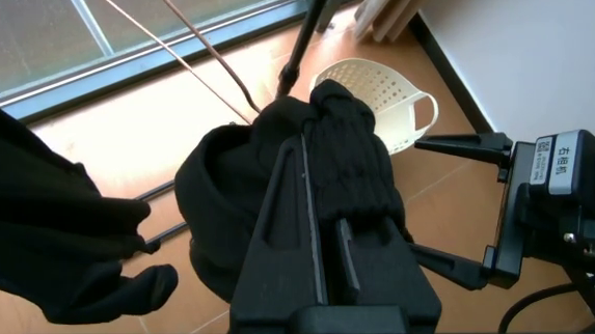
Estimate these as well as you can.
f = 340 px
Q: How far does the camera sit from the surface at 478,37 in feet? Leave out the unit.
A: 4.9
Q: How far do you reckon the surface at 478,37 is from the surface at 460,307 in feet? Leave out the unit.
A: 3.8
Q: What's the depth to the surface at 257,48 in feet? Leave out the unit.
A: 4.8
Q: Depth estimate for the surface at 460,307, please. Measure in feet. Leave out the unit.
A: 4.8
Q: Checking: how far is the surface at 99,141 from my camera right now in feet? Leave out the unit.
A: 4.1
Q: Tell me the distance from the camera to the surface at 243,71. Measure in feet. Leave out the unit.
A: 4.7
